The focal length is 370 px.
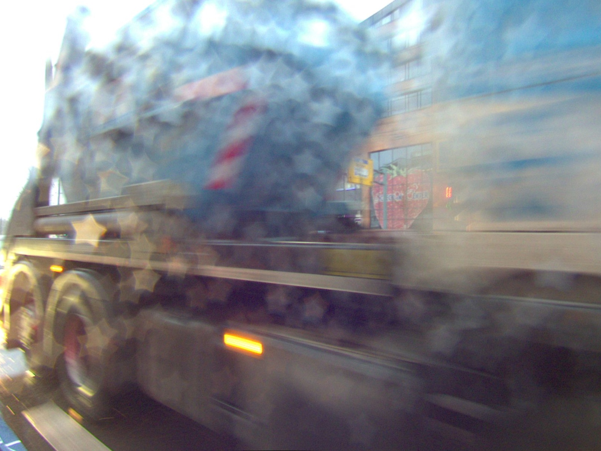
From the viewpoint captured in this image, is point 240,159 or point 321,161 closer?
point 240,159

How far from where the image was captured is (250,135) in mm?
2506

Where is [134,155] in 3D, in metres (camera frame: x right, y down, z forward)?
(-1.37, -0.56, 3.01)

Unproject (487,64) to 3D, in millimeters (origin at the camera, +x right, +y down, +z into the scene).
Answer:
(518, -435, 1071)

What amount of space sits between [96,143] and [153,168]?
998mm

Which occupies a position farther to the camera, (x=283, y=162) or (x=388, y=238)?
(x=283, y=162)

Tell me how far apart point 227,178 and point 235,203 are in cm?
27

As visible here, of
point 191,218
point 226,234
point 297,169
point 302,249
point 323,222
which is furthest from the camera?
point 323,222

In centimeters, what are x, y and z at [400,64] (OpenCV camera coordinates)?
(32, -51, 124)

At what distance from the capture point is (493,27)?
115cm

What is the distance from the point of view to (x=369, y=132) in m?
3.55

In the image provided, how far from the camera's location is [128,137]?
122 inches

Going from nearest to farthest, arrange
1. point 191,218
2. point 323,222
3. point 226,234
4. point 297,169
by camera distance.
point 191,218 → point 226,234 → point 297,169 → point 323,222

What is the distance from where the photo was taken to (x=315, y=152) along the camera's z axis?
10.2 feet

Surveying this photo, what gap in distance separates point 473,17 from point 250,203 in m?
2.02

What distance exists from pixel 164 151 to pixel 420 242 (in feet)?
6.31

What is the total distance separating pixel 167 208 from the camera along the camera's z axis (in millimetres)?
2182

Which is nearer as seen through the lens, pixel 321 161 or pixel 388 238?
pixel 388 238

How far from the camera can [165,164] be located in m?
2.81

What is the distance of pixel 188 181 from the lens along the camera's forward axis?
2.61 meters

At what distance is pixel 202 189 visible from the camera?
96.7 inches

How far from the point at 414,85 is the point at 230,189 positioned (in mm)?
1747

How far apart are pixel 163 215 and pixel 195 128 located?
0.64 meters
